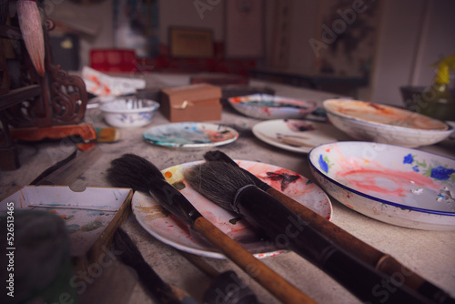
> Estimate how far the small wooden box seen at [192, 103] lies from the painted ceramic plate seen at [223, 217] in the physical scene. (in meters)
0.39 m
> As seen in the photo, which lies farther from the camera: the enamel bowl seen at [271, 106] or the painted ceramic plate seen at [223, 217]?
The enamel bowl
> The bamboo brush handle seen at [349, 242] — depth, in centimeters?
30 cm
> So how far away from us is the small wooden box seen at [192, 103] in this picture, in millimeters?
710 mm
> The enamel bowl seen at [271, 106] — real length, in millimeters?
188 mm
